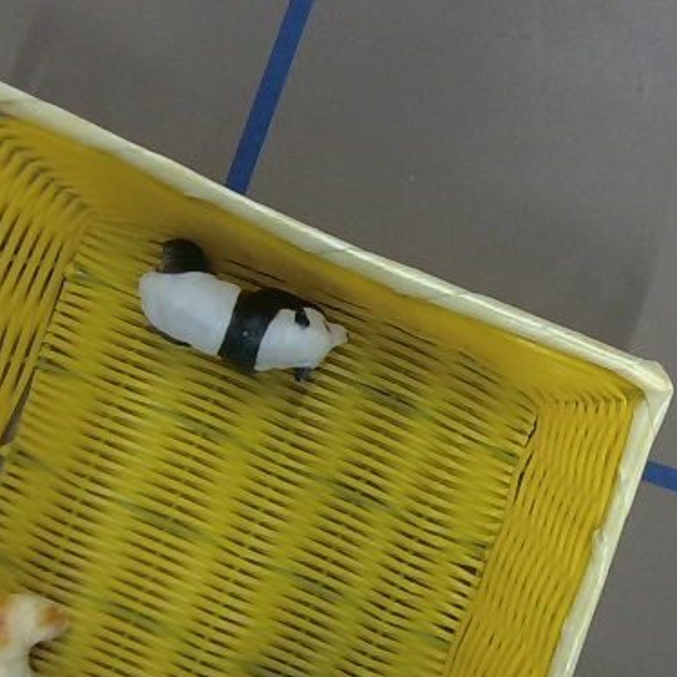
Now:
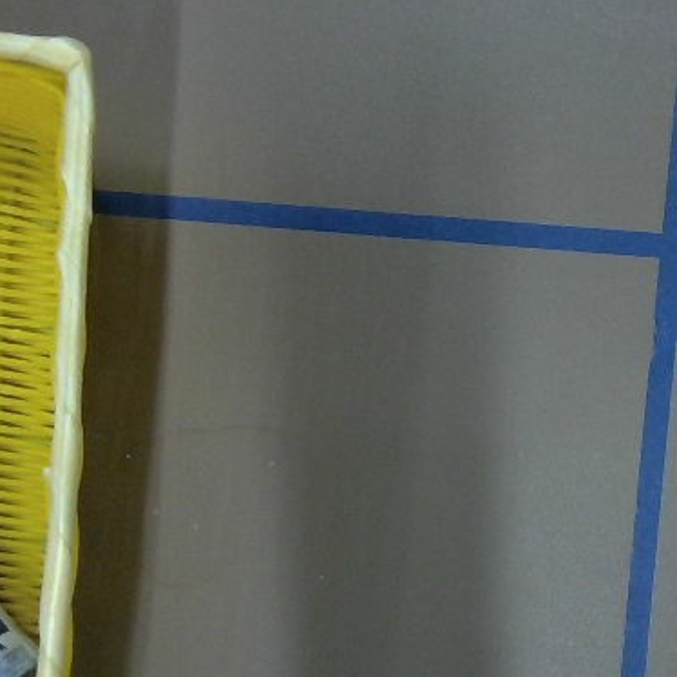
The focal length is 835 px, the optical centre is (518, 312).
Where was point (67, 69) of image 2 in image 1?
[651, 390]
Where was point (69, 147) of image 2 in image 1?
[632, 454]
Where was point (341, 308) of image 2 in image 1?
out of view
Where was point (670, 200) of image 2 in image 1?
out of view
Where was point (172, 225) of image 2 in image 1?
hidden
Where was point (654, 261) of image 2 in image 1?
out of view
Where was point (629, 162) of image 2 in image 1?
out of view
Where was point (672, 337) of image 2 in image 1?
out of view
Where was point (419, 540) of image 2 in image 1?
out of view
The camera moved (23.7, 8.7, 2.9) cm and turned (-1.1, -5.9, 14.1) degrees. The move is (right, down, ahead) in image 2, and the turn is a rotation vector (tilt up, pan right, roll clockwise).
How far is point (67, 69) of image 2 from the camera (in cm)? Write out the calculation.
In image 1: (651, 390)
Lens distortion: small
Corrected for the turn = (651, 390) rotated by (1.1, 5.9, -14.1) degrees = (753, 329)
Disparity in x = 753 - 67 = 686 px
Pixels from centre = 753 - 518 = 235 px
Depth = (focal length · move right - pixels from centre · move ahead) / disparity = (835 · 23.7 - 235 · 2.9) / 686 = (19789.5 - 681.5) / 686 = 19108 / 686 = 27.9 cm
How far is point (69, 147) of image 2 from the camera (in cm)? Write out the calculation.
In image 1: (632, 454)
Lens distortion: small
Corrected for the turn = (632, 454) rotated by (1.1, 5.9, -14.1) degrees = (750, 397)
Disparity in x = 750 - 69 = 681 px
Pixels from centre = 750 - 518 = 232 px
Depth = (focal length · move right - pixels from centre · move ahead) / disparity = (835 · 23.7 - 232 · 2.9) / 681 = (19789.5 - 672.8) / 681 = 19116.7 / 681 = 28.1 cm
